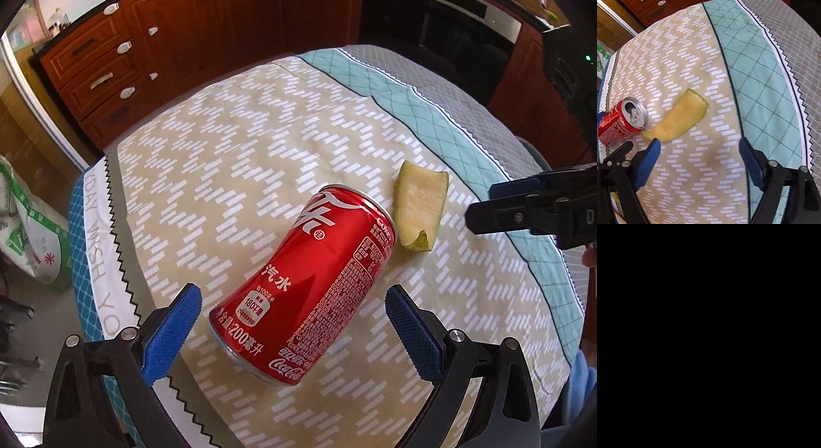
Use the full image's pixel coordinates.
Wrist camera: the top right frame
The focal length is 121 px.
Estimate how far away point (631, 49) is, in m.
0.264
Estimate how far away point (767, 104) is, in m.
0.134
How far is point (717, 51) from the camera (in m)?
0.172
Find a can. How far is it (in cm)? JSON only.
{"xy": [622, 122], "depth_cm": 14.0}
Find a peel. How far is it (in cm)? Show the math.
Location: (679, 116)
Edges: (667, 111), (687, 131)
Apparent span = √((687 - 667)² + (131 - 111)²) = 28 px
Physical span ≈ 3.9 cm
Depth = focal length · physical span / apparent span = 121 · 3.9 / 28 = 16.9 cm
